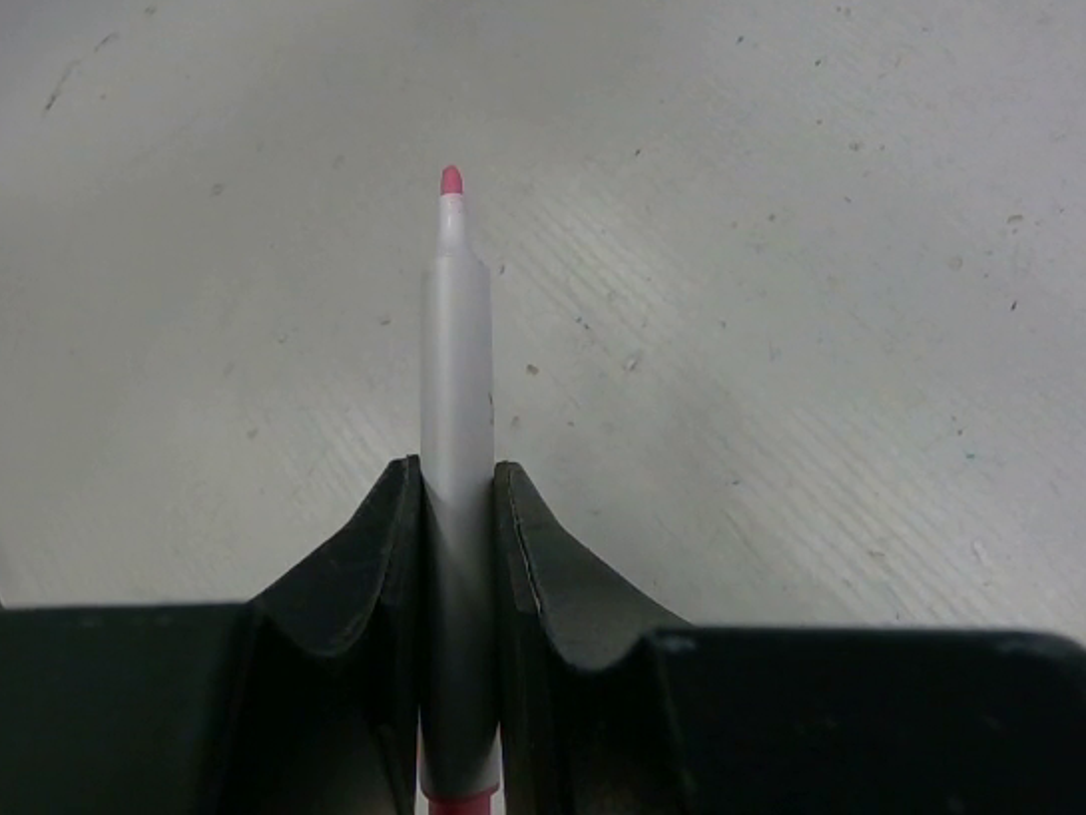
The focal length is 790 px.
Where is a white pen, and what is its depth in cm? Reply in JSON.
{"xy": [459, 704], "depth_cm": 11.7}
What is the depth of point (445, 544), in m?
0.124
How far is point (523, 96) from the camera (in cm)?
25.4
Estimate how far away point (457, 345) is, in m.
0.131
